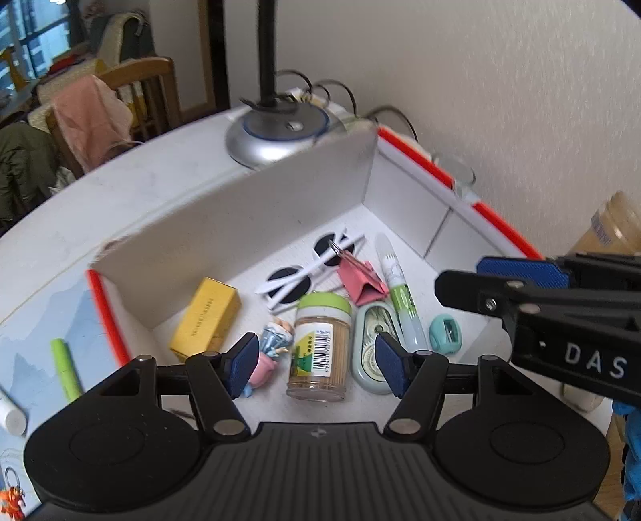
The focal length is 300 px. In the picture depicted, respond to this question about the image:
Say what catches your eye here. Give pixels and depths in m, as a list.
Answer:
- box (240,225): 0.246 m
- small figurine (269,349): 0.233 m
- teal pencil sharpener (446,333): 0.253 m
- glue stick (401,297): 0.269 m
- jar (321,345): 0.214 m

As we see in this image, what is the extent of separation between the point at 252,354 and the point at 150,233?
12.0 cm

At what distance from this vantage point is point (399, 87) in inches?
18.02

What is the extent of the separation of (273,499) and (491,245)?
257 millimetres

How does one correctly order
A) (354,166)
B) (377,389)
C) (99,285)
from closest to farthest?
(99,285)
(377,389)
(354,166)

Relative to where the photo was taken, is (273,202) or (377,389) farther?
(273,202)

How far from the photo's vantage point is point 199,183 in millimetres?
367

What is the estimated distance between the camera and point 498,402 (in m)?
0.061

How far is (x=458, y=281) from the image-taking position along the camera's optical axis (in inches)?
5.25

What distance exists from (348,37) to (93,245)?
565 mm

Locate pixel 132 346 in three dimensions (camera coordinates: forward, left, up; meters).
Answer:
(0.154, 0.113, -0.048)

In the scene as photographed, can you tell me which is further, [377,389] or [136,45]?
[136,45]

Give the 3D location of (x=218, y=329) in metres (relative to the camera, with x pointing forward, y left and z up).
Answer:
(0.234, 0.081, -0.051)

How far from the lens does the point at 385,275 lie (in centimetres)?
29.5

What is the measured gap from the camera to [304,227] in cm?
31.3

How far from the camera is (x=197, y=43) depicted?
4.661 feet

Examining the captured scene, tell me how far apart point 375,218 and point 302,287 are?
0.129 m

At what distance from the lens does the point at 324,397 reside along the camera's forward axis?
0.215 metres
